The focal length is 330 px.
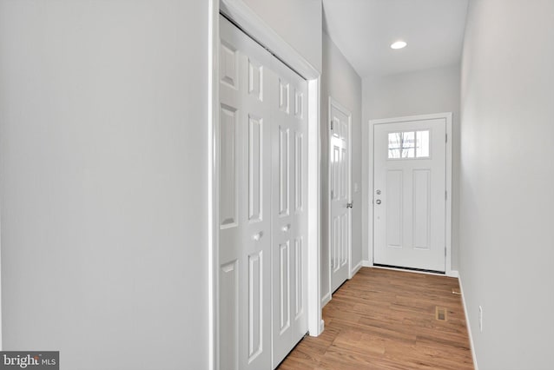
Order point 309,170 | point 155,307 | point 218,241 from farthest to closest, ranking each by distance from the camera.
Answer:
point 309,170 → point 218,241 → point 155,307

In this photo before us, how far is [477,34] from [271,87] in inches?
51.3

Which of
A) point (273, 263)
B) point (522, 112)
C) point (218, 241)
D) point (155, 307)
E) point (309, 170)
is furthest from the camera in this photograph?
point (309, 170)

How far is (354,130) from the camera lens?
4.17 m

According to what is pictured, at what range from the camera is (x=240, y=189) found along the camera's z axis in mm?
1674

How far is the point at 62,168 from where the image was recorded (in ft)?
2.66

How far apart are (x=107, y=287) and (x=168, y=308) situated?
0.27 meters

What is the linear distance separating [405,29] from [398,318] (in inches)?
104

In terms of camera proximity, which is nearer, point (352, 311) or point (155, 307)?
point (155, 307)

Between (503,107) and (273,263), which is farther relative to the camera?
(273,263)

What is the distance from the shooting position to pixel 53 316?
0.80 m

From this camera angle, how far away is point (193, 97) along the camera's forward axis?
1.23 metres

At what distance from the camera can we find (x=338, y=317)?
9.45ft

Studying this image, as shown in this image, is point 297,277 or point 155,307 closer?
point 155,307

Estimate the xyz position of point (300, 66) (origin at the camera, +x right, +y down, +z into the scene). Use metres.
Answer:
(0.16, -0.81, 2.25)

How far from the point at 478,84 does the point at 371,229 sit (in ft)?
9.50

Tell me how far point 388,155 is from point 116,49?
3.98 m

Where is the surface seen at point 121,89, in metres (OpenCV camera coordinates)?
(-0.46, -0.28, 0.96)

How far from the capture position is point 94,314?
0.89 meters

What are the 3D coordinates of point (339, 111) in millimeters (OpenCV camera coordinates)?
(693, -807, 3606)

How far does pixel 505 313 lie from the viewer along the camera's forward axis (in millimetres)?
1141

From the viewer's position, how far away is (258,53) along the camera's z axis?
71.9 inches

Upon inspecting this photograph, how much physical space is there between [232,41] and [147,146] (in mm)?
826
